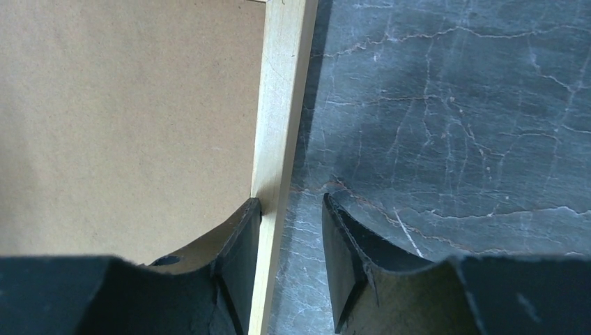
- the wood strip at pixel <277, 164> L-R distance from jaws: left: 6 mm
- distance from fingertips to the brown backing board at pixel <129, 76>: 108 mm
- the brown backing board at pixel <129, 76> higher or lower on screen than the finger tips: higher
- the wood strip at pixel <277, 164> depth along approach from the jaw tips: 14 mm
